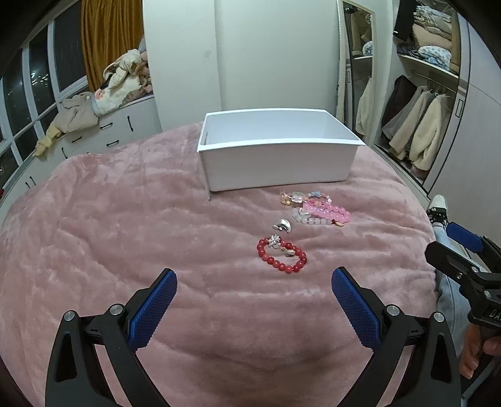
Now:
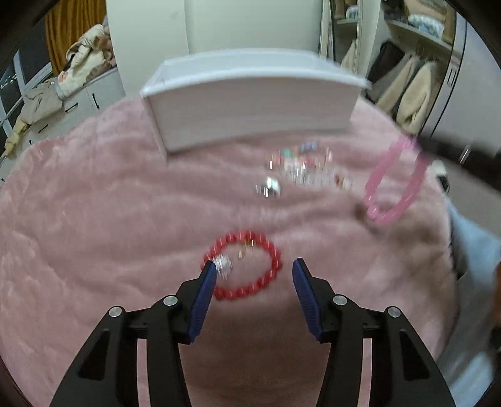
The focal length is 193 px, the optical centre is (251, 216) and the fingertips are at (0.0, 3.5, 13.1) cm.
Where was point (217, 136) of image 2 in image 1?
[247, 183]
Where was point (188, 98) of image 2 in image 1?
[229, 156]
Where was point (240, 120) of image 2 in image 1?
[265, 173]
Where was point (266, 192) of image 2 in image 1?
[281, 228]
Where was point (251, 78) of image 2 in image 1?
[275, 145]
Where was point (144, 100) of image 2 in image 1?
[198, 153]
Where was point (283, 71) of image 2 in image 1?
[298, 141]
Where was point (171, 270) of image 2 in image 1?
[212, 274]
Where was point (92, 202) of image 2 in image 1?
[146, 220]
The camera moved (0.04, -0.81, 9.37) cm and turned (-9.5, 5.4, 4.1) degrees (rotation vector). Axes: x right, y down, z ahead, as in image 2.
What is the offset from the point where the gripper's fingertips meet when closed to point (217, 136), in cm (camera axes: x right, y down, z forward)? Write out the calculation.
In image 1: (247, 183)
Lens distortion: too large to triangulate
Depth ≈ 23.6 cm
Right of the camera ≈ -4.6 cm
Down from the camera ≈ -10.5 cm
From the fingertips = (right, down, depth) - fingertips = (-4.6, -10.5, 23.6) - (0.0, 3.5, 13.1) = (-4.6, -14.0, 10.5) cm
Between the fingers? no
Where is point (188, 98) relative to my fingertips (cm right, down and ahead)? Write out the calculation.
In image 1: (229, 156)
Lens distortion: too large to triangulate
Depth ≈ 17.4 cm
Right of the camera ≈ -7.0 cm
Down from the camera ≈ -13.0 cm
From the fingertips = (right, down, depth) - fingertips = (-7.0, -13.0, 17.4) - (0.0, 3.5, 13.1) = (-7.0, -16.5, 4.3) cm
Between the fingers? no
